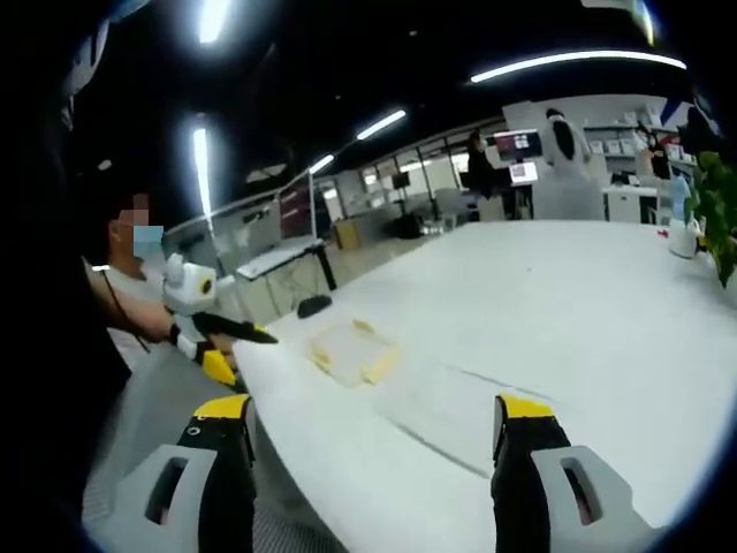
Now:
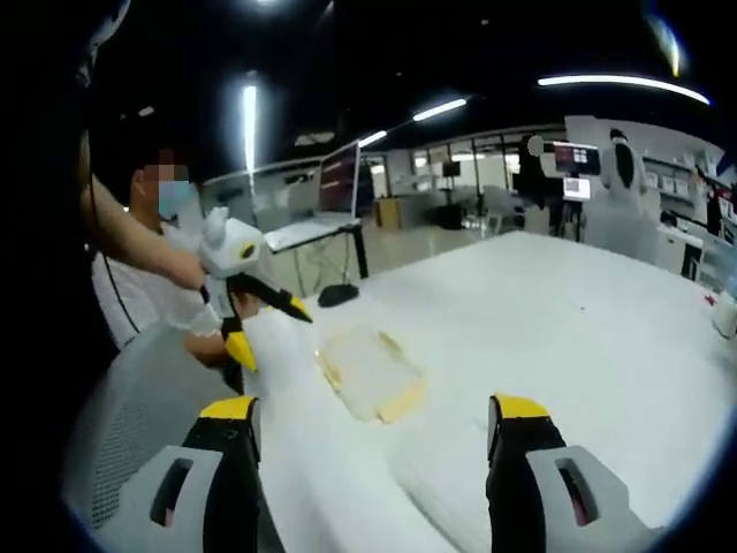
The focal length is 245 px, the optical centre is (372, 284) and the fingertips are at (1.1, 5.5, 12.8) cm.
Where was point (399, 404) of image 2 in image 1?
[380, 369]
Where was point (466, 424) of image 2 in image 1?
[438, 370]
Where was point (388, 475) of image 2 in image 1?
[380, 419]
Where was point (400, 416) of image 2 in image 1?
[382, 377]
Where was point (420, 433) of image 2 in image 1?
[401, 384]
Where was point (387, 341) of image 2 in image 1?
[362, 327]
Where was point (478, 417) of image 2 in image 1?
[448, 364]
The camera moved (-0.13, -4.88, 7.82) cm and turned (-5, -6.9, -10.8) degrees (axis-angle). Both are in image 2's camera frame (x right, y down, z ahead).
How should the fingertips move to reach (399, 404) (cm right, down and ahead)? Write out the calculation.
Same point in image 1: (380, 369)
Lens distortion: too large to triangulate
Estimated depth ≈ 26.7 cm
Right of the camera ≈ 3.3 cm
Down from the camera ≈ 14.5 cm
From the fingertips = (right, down, depth) − fingertips = (3.3, 14.5, 26.7) − (1.1, 5.5, 12.8) = (2.2, 9.0, 13.9) cm
Would the fingertips close on that exact spot? no
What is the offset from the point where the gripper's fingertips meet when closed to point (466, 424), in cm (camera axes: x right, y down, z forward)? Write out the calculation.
Same point in image 1: (438, 370)
Lens distortion: too large to triangulate
Estimated depth ≈ 22.2 cm
Right of the camera ≈ 10.4 cm
Down from the camera ≈ 15.4 cm
From the fingertips = (right, down, depth) − fingertips = (10.4, 15.4, 22.2) − (1.1, 5.5, 12.8) = (9.3, 9.9, 9.4) cm
Would the fingertips close on that exact spot? no
